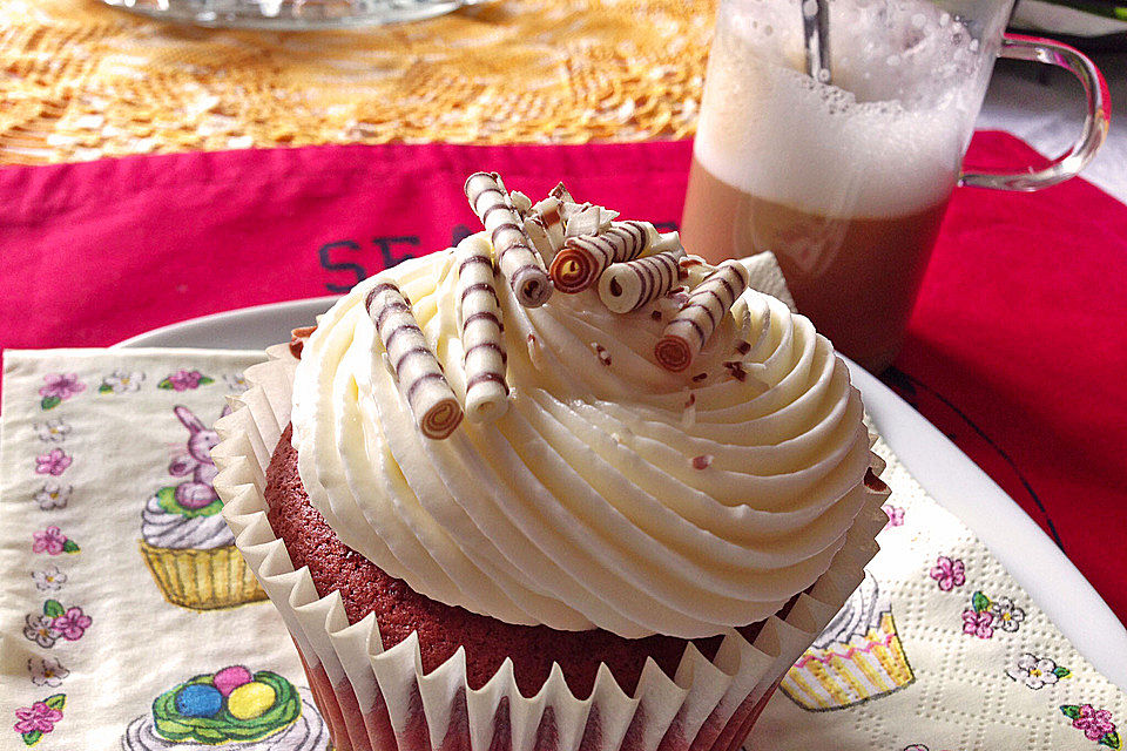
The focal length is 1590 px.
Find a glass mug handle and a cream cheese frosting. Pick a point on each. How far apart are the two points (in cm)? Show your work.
Glass mug handle: at (1090, 120), depth ≈ 29.8 cm
Cream cheese frosting: at (588, 461), depth ≈ 19.7 cm
Gap in the image plane ≈ 11.2 cm
Depth gap = 29.8 - 19.7 = 10.1 cm
Distance = √(gap in the image plane² + depth gap²) = √(11.2² + 10.1²) = 15.1 cm
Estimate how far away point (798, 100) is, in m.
0.28
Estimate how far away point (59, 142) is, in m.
0.35
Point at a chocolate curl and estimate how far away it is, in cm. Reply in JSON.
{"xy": [480, 331], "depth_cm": 19.7}
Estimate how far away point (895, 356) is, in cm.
31.5
